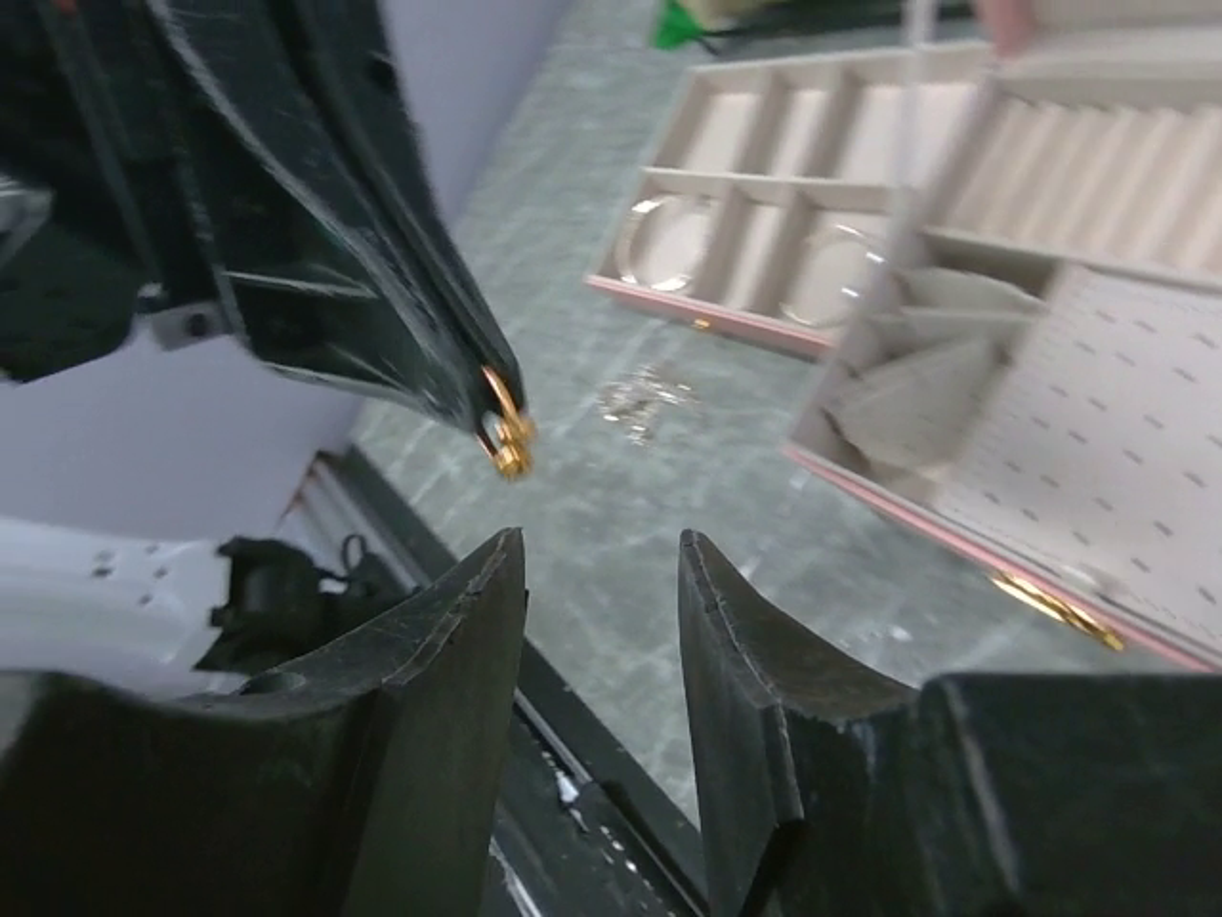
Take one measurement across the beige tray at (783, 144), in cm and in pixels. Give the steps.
Actual size ~ 17.4 cm
Edge pixels: (704, 327), (827, 55)
Apparent size = sqrt((827 - 704)**2 + (327 - 55)**2) = 299 px
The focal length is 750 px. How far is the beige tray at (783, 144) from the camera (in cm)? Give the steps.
Depth = focal length * actual size / apparent size = 750 * 17.4 / 299 = 43.6 cm
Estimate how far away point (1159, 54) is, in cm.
24.7
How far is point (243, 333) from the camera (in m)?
0.184
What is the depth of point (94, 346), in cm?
25.7
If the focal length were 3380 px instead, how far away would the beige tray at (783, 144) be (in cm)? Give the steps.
Depth = focal length * actual size / apparent size = 3380 * 17.4 / 299 = 196.7 cm
